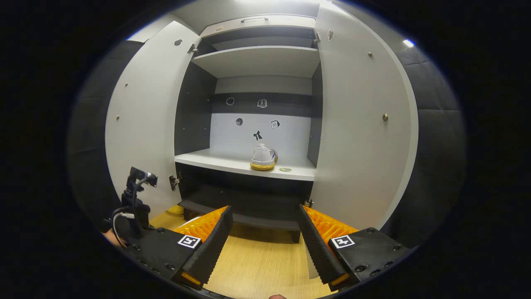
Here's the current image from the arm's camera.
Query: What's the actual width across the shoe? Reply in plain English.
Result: It measures about 67 mm.
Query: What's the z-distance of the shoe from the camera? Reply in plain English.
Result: About 352 mm.
